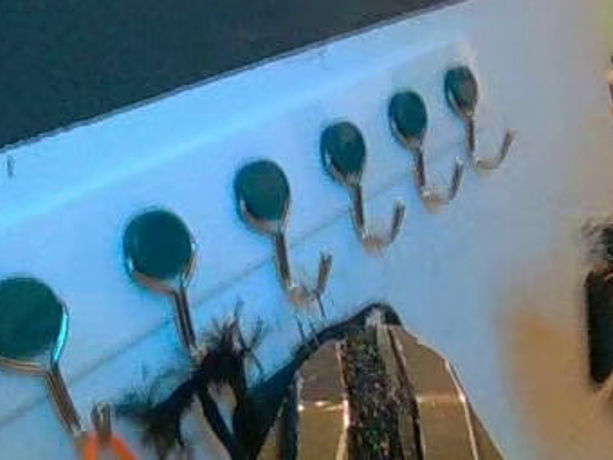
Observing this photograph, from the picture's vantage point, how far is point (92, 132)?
175 millimetres

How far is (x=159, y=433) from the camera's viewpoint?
176mm

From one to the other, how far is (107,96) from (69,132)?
0.01 meters

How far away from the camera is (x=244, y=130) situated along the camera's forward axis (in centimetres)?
20.8

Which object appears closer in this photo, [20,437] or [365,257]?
[20,437]

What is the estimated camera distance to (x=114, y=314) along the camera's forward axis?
17.2 centimetres

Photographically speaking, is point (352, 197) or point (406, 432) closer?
point (406, 432)

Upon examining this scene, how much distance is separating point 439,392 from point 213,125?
0.427ft

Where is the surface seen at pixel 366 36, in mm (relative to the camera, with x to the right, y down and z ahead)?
(20, -64, 251)

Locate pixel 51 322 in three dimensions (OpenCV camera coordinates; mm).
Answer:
(-56, 20, 160)

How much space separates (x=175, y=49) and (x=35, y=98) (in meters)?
0.04

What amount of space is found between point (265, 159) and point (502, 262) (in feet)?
0.41

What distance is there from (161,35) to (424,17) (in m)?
0.12

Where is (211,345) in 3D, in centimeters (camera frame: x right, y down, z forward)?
(-2.5, 3.0, 19.0)

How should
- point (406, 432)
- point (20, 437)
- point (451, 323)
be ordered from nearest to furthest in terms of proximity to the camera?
point (406, 432), point (20, 437), point (451, 323)

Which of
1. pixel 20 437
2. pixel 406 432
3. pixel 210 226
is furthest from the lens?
pixel 210 226

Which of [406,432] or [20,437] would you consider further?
[20,437]

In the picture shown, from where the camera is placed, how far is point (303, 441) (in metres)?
0.08

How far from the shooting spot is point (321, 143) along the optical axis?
0.752 feet

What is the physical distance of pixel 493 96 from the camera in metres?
0.31

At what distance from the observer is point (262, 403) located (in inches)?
7.84

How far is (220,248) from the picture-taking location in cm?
19.6

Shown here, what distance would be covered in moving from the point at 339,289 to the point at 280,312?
0.03 metres
